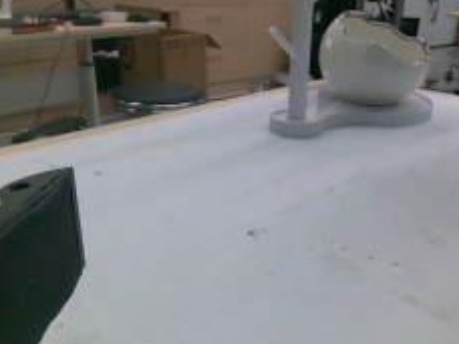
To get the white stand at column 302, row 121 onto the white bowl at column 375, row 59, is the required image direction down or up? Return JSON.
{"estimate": "up"}
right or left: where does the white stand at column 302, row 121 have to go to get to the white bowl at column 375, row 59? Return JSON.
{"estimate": "right"}
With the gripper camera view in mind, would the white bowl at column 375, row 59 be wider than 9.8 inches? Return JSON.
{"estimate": false}
